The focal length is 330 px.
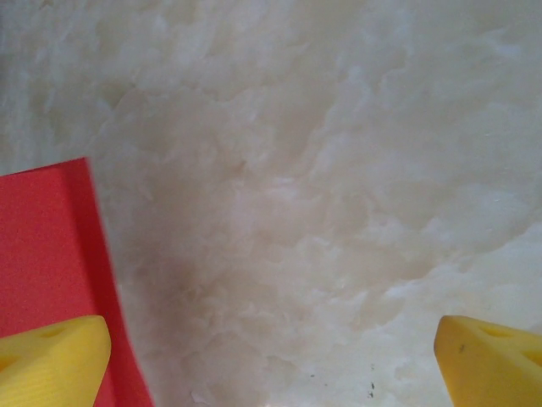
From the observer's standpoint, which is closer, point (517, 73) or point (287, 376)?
point (517, 73)

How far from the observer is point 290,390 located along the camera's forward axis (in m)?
0.187

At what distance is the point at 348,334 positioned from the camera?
0.172m

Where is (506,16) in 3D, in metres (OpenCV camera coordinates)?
(0.103, -0.084, 0.145)

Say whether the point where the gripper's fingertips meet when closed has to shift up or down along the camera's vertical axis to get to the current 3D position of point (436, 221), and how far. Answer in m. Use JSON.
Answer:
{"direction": "up", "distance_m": 0.029}

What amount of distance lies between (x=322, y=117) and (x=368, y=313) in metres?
0.107

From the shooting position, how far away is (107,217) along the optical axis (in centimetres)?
27.5

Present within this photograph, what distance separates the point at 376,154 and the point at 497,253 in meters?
0.070

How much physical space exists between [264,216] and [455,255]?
102mm

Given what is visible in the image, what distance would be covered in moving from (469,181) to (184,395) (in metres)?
0.218

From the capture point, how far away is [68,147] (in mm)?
309

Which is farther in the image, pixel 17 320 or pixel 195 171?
pixel 195 171

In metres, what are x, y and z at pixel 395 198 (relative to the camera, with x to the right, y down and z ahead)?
(0.062, -0.004, 0.164)

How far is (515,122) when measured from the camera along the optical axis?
0.142 metres

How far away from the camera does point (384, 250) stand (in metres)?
0.166

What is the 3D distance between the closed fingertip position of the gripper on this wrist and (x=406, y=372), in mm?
101

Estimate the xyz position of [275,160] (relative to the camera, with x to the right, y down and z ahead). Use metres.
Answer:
(0.003, -0.028, 0.199)

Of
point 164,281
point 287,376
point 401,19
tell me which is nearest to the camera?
point 401,19

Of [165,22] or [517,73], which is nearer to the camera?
[517,73]

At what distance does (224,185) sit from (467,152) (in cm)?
13.7

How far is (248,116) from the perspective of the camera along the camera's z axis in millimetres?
210

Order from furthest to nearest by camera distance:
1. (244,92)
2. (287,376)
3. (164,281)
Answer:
(164,281) → (244,92) → (287,376)

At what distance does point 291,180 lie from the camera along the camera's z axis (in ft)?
0.633

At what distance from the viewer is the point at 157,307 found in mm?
242

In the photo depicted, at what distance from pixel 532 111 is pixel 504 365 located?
0.120 meters

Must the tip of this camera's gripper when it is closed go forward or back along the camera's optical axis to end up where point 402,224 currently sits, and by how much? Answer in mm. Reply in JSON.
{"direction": "forward", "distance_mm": 69}

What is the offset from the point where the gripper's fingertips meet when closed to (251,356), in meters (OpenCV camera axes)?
(-0.013, 0.055, 0.107)
